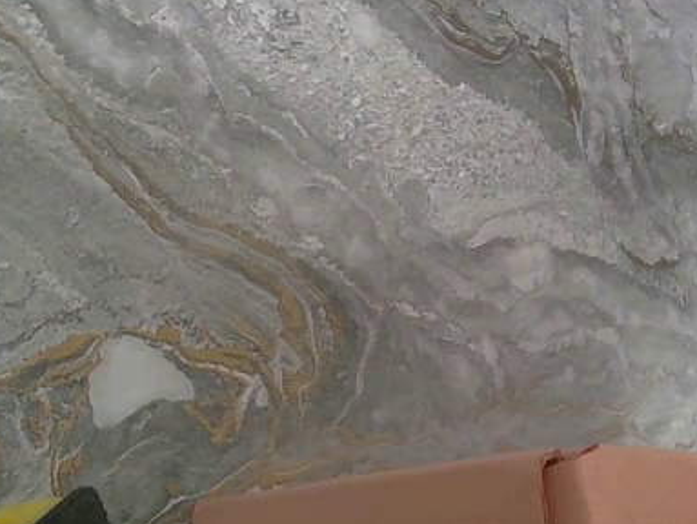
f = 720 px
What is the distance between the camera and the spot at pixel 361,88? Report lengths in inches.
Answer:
8.4in
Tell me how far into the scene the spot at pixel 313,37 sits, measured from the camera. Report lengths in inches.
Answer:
8.2in
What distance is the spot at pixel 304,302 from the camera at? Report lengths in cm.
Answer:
18.4cm
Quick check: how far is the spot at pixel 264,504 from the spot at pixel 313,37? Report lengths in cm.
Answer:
13.4cm
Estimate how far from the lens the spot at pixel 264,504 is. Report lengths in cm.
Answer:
13.1cm
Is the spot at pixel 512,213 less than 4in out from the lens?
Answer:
No
